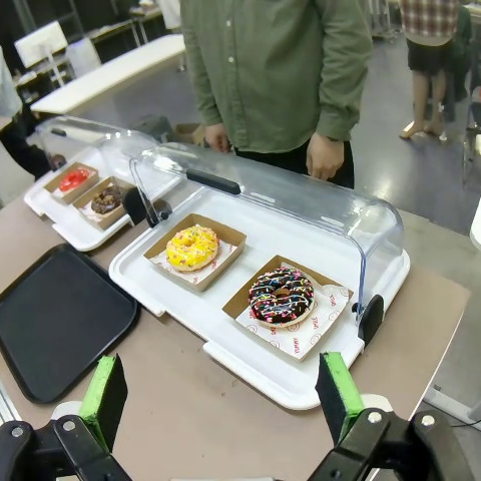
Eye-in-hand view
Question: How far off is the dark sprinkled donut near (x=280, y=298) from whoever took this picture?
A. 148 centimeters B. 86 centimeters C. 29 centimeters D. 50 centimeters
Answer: D

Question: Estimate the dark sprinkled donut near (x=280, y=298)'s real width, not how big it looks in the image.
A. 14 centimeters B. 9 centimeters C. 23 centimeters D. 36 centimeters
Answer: B

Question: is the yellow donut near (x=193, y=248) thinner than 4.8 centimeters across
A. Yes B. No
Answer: B

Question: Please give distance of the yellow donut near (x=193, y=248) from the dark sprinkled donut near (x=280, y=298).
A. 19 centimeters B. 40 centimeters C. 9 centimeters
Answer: A

